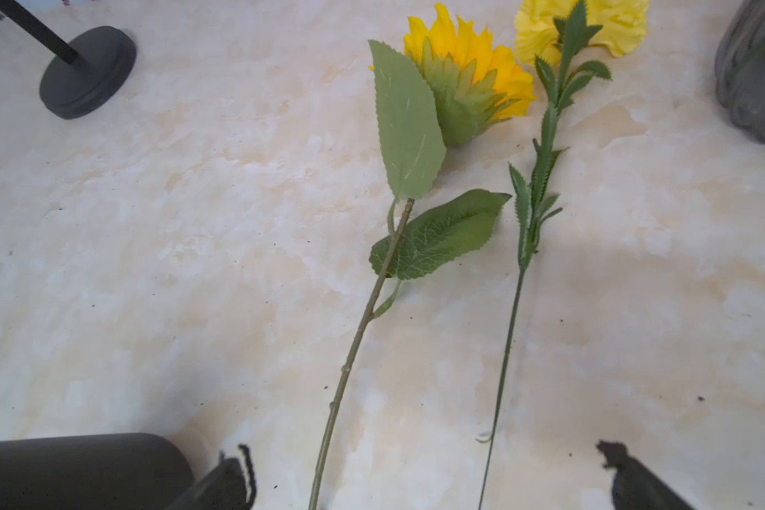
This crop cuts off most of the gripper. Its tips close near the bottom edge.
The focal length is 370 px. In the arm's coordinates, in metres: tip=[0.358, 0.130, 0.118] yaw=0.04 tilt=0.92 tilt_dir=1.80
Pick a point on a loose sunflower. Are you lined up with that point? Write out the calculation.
Loose sunflower: pixel (461, 79)
Where the gripper would land if lowered straight down: (480, 472)
Error right in the picture ~ 0.006 m, ignoring height (the point only appears left of the landing spot because of the viewpoint)
Error up in the picture ~ 0.185 m
Picture right, in the arm's axes = (cos(yaw), sin(yaw)) = (cos(0.04), sin(0.04)) = (0.999, 0.040)
Picture up, in the arm's axes = (-sin(yaw), cos(yaw)) = (-0.040, 0.999)
Move = error right * picture right + error up * picture up = 0.006 * (0.999, 0.040) + 0.185 * (-0.040, 0.999) = (-0.001, 0.185) m
New position = tip + move = (0.358, 0.130) + (-0.001, 0.185) = (0.357, 0.315) m
Distance to move = sqrt((-0.001)**2 + 0.185**2) = 0.185 m
Lined up (within 0.02 m)? 0.185 >= 0.02, so no
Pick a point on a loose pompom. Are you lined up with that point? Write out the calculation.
Loose pompom: pixel (582, 4)
Where the gripper would land if lowered straight down: (480, 472)
Error right in the picture ~ 0.079 m
Error up in the picture ~ 0.233 m
Picture right, in the arm's axes = (cos(yaw), sin(yaw)) = (cos(0.04), sin(0.04)) = (0.999, 0.040)
Picture up, in the arm's axes = (-sin(yaw), cos(yaw)) = (-0.040, 0.999)
Move = error right * picture right + error up * picture up = 0.079 * (0.999, 0.040) + 0.233 * (-0.040, 0.999) = (0.070, 0.236) m
New position = tip + move = (0.358, 0.130) + (0.070, 0.236) = (0.428, 0.366) m
Distance to move = sqrt(0.070**2 + 0.236**2) = 0.246 m
Lined up (within 0.02 m)? 0.246 >= 0.02, so no
